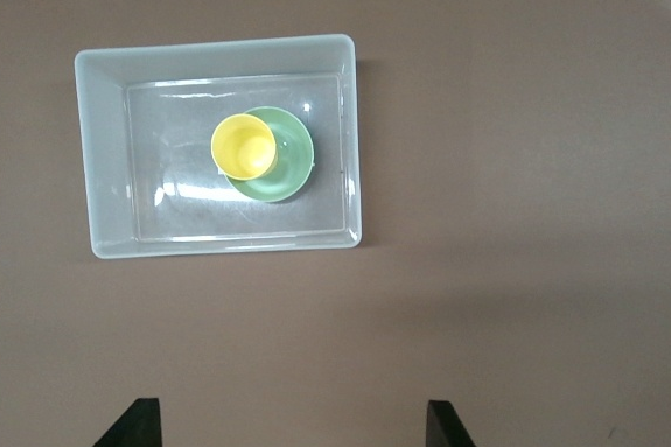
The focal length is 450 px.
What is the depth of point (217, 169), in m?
0.623
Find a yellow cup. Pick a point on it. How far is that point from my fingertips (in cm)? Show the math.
Where the fingertips would meet: pixel (293, 428), depth ≈ 16.4 cm
Yellow cup: pixel (242, 146), depth ≈ 55.8 cm
Forward = object depth - fingertip depth = 55.8 - 16.4 = 39.4 cm
Right of the fingertips ≈ -8.8 cm
Down from the fingertips ≈ -19.9 cm
Total distance = √(forward² + right² + down²) = √(39.4² + (-8.8)² + (-19.9)²) = 45.0 cm
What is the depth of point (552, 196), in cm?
61.7
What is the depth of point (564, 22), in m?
0.595
